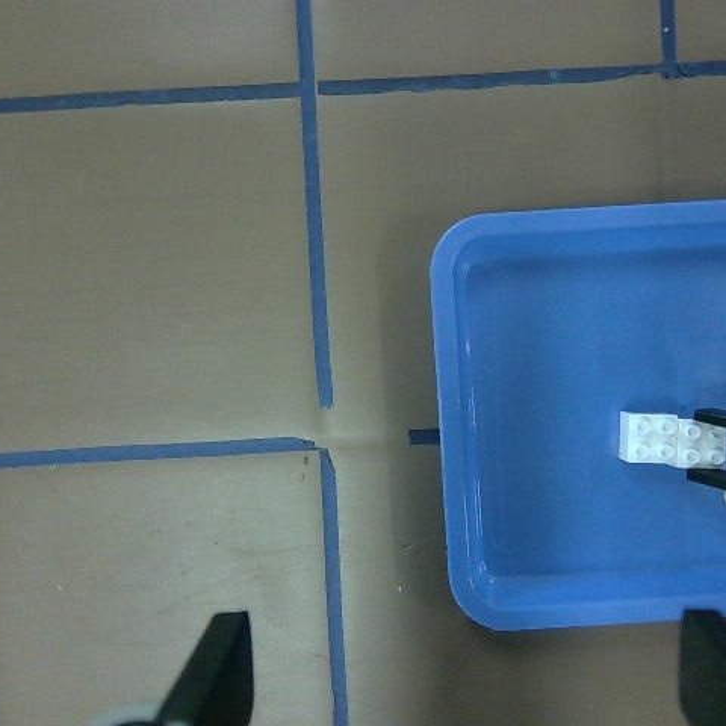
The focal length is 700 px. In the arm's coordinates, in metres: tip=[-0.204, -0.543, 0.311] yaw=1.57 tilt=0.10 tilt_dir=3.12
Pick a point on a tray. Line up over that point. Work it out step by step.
Tray: at (581, 316)
Going straight down, the gripper lands at: (433, 449)
Offset right in the picture ≈ 0.102 m
Offset up in the picture ≈ 0.090 m
Picture right, in the arm's axes = (cos(yaw), sin(yaw)) = (cos(1.57), sin(1.57)) = (0.001, 1.000)
Picture up, in the arm's axes = (-sin(yaw), cos(yaw)) = (-1.000, 0.001)
Move = offset right × picture right + offset up × picture up = 0.102 × (0.001, 1.000) + 0.090 × (-1.000, 0.001) = (-0.090, 0.102) m
New position = tip + move = (-0.204, -0.543) + (-0.090, 0.102) = (-0.294, -0.441) m
Length of the move = √((-0.090)² + 0.102²) = 0.136 m
Already lined up (within 0.02 m)? 0.136 ≥ 0.02, so no
